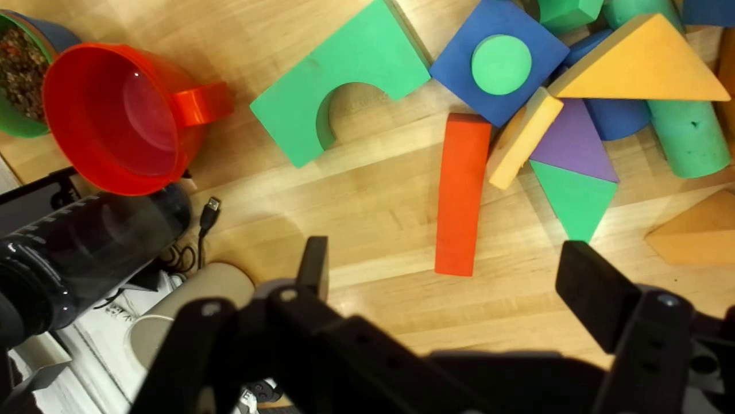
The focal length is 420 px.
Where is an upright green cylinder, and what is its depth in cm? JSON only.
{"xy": [501, 65], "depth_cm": 28.2}
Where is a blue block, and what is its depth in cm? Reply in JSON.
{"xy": [453, 66], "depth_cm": 33.3}
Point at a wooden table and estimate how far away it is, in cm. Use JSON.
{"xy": [368, 201], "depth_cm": 44.0}
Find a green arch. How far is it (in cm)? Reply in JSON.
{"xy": [332, 66], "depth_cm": 35.5}
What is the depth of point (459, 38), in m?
0.325
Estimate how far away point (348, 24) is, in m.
0.338
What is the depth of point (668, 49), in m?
0.262
